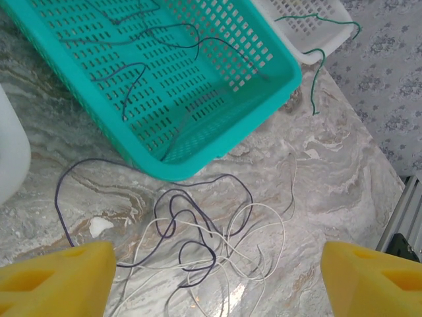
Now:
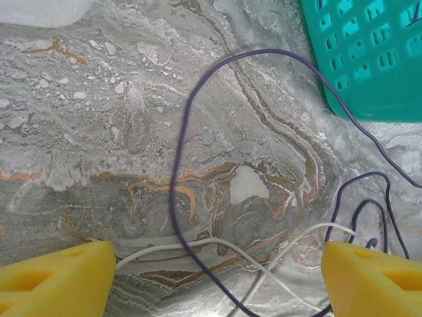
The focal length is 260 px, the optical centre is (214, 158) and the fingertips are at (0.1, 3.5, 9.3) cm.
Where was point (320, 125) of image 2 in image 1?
[132, 177]
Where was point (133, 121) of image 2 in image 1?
[25, 224]
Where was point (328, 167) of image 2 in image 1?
[144, 196]
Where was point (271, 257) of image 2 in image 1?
[126, 253]
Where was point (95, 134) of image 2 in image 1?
[8, 239]
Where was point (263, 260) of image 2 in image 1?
[121, 256]
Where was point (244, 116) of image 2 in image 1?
[85, 194]
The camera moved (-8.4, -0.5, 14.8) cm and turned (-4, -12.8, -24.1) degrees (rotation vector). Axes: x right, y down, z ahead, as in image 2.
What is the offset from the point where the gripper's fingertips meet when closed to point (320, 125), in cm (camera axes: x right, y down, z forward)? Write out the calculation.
Same point in image 1: (132, 177)
Lens distortion: small
Corrected for the turn = (132, 177) rotated by (4, 12.8, 24.1) degrees = (194, 137)
Shift in x = 194 - 320 = -126 px
Pixels from centre = 194 - 214 = -20 px
Depth = (focal length × move right - pixels from centre × move ahead) / shift = (260 × (-8.4) - (-20) × 14.8) / (-126) = (-2184 - (-296)) / (-126) = -1888 / (-126) = 15.0 cm
Right of the camera = (x - centre x) × depth / focal length = (320 - 214) × 15.0 / 260 = 6.1 cm
Down from the camera = (y - centre y) × depth / focal length = (125 - 158) × 15.0 / 260 = -1.9 cm
Offset = (right, down, depth) - fingertips = (6.1, -1.9, 15.0) - (0.1, 3.5, 9.3) = (6.0, -5.4, 5.7) cm
Is that point where the fingertips would close? no
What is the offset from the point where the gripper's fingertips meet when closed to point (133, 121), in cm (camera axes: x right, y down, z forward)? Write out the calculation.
Same point in image 1: (25, 224)
Lens distortion: small, but there's too little parallax to triangulate reliably
Depth ≈ 10.7 cm
Right of the camera = (x - centre x) × depth / focal length = (133 - 214) × 10.7 / 260 = -3.3 cm
Down from the camera = (y - centre y) × depth / focal length = (121 - 158) × 10.7 / 260 = -1.5 cm
Offset = (right, down, depth) - fingertips = (-3.3, -1.5, 10.7) - (0.1, 3.5, 9.3) = (-3.4, -5.0, 1.4) cm
Is that point where the fingertips would close? no
